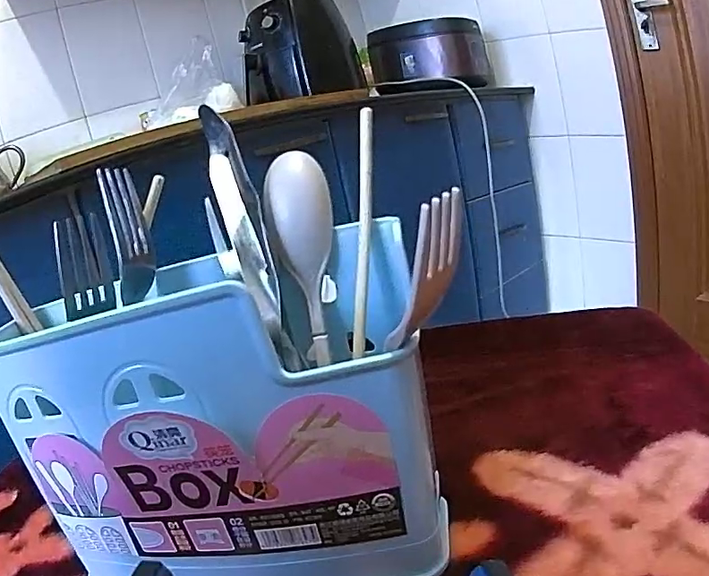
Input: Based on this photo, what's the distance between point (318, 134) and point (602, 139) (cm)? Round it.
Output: 85 cm
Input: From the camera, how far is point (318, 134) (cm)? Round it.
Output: 93 cm
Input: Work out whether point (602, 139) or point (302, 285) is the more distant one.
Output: Point (602, 139)
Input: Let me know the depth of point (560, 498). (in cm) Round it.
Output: 23 cm
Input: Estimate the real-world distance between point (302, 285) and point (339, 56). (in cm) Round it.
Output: 109 cm
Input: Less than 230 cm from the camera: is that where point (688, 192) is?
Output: Yes
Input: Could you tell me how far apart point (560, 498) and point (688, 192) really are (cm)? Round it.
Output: 131 cm
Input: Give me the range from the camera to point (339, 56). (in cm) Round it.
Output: 118 cm
